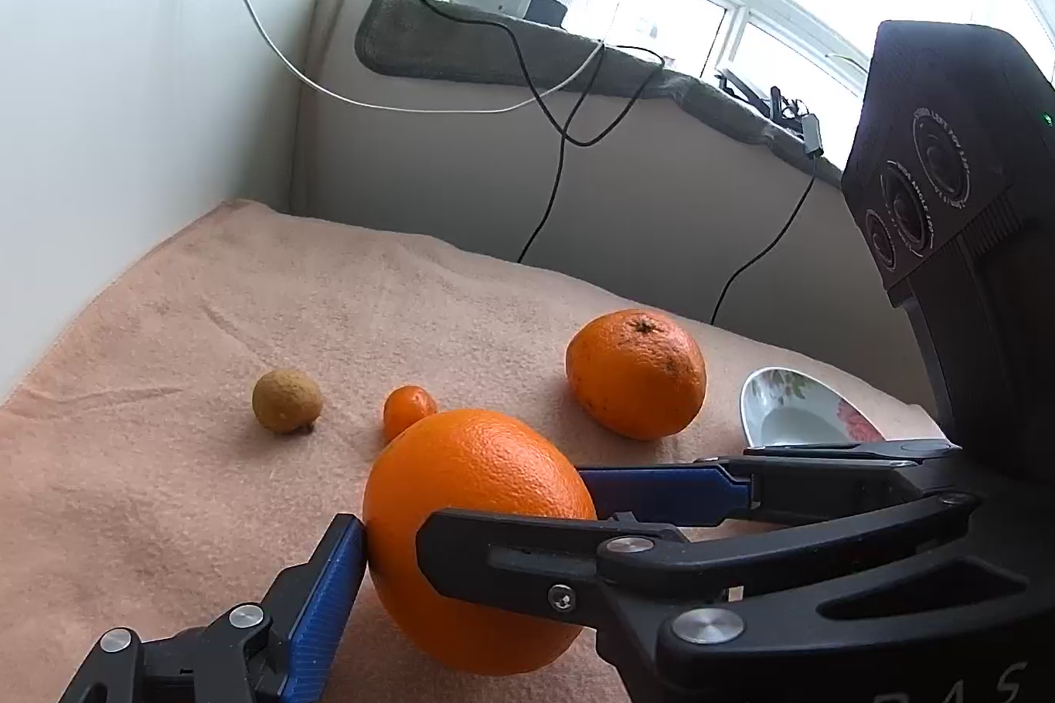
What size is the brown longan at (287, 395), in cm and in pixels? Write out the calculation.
True size ~ 2.7 cm
Edges: (287, 368), (287, 435)
Size in pixels = 435 - 368 = 67 px
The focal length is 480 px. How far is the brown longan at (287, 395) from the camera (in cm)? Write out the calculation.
Distance = focal length * true size / size in pixels = 480 * 2.7 / 67 = 19.3 cm
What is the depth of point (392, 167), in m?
0.436
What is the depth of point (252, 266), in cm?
26.8
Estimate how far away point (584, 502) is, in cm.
11.9
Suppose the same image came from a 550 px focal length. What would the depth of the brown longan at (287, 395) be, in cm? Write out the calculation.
Distance = focal length * true size / size in pixels = 550 * 2.7 / 67 = 22.2 cm
